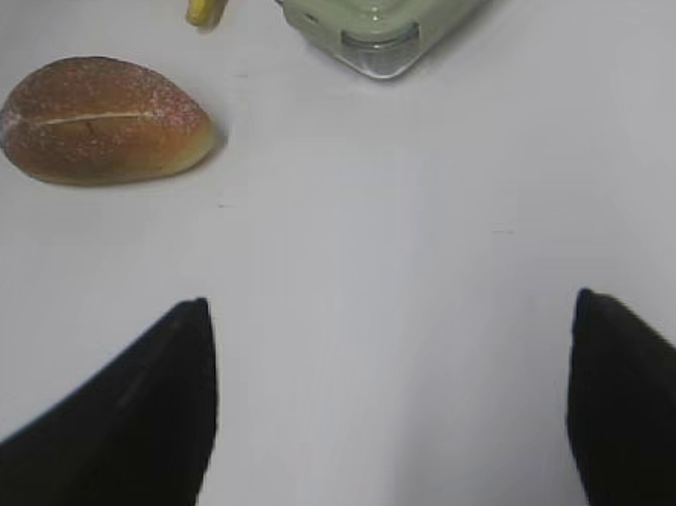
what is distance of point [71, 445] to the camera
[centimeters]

Approximately 8 cm.

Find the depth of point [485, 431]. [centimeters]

Approximately 33 cm.

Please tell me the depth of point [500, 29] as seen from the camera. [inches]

Approximately 18 in.

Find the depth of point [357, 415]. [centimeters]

Approximately 35 cm.

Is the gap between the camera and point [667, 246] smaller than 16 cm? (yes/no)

No.

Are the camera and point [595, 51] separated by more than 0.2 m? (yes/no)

Yes.

